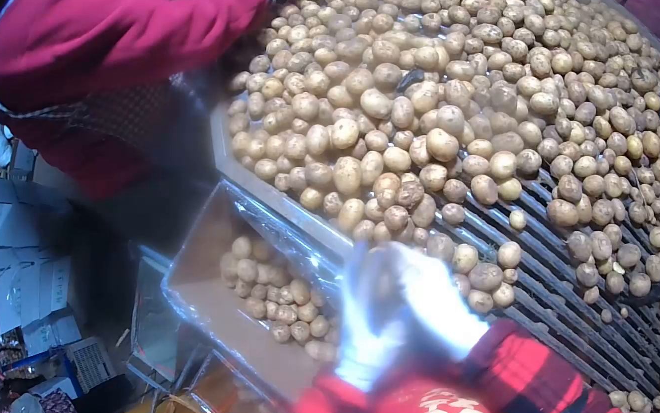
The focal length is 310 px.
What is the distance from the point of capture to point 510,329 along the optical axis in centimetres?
26.8

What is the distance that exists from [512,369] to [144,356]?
2.933 ft

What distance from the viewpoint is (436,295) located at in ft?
0.978

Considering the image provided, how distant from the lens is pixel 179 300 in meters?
0.542

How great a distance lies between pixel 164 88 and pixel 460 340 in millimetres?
698

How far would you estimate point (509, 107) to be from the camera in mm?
445

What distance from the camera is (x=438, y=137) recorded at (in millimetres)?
431

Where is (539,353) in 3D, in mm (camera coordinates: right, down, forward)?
(216, 146, 236)

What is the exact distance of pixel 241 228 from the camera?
2.396ft

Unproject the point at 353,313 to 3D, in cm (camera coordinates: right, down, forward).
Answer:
(2.6, 12.1, 33.2)

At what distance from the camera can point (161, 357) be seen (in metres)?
0.740

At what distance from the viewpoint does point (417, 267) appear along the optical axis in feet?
1.051

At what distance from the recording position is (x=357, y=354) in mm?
322

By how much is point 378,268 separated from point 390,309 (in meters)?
0.047

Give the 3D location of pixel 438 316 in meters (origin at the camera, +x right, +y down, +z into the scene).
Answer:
(0.110, 0.111, 0.284)
